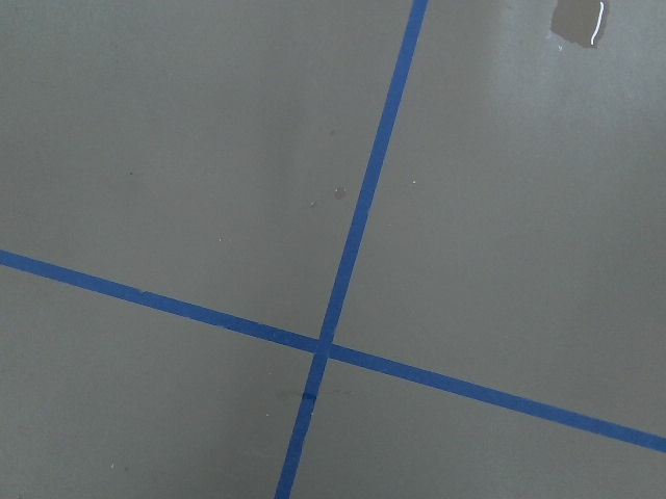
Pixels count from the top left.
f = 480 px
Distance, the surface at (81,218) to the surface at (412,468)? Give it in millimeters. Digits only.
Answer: 292
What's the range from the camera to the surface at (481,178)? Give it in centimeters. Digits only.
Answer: 34.4
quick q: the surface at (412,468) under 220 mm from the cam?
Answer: No
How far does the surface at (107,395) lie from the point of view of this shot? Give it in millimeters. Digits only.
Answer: 339
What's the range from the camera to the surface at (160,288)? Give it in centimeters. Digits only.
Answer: 34.2
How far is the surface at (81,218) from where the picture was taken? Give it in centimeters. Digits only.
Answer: 34.4
